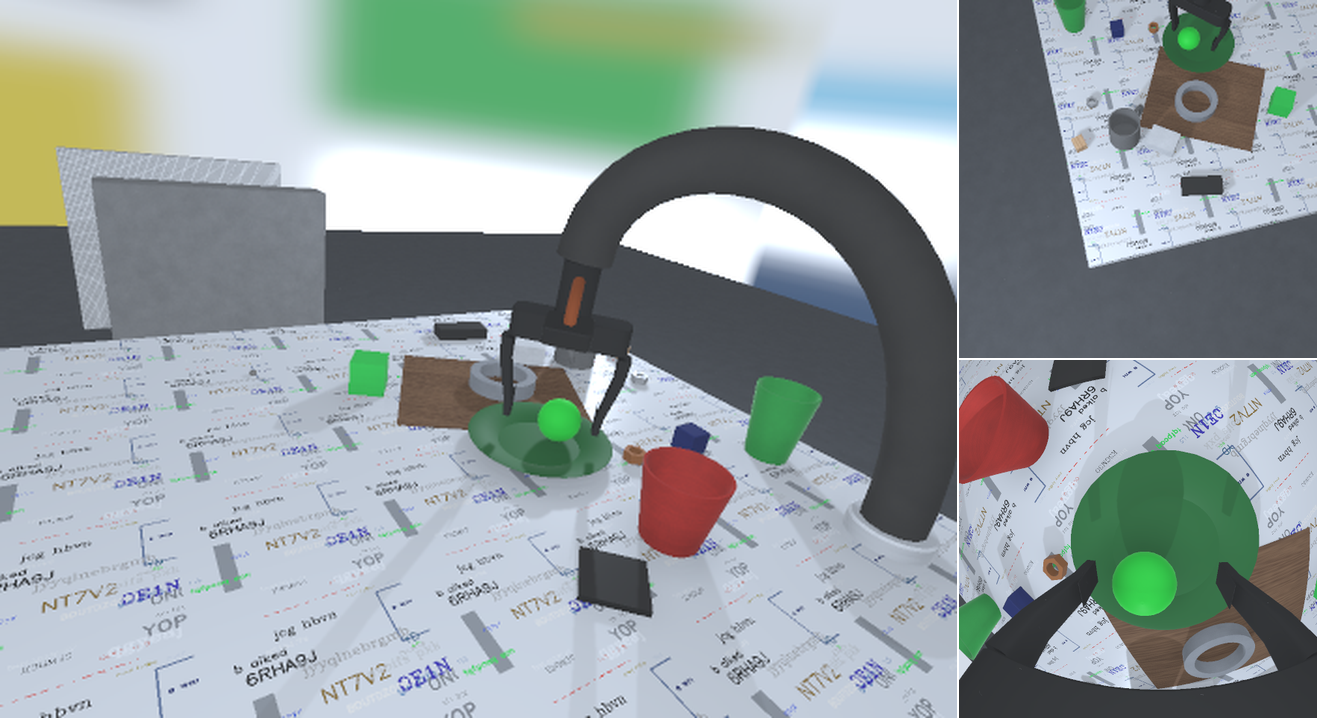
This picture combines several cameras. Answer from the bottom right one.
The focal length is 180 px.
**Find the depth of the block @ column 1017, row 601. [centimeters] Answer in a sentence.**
It's 17.3 centimetres away.

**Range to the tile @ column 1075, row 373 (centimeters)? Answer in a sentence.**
Its depth is about 11.9 centimetres.

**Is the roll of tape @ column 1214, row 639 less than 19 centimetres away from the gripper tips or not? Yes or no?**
Yes

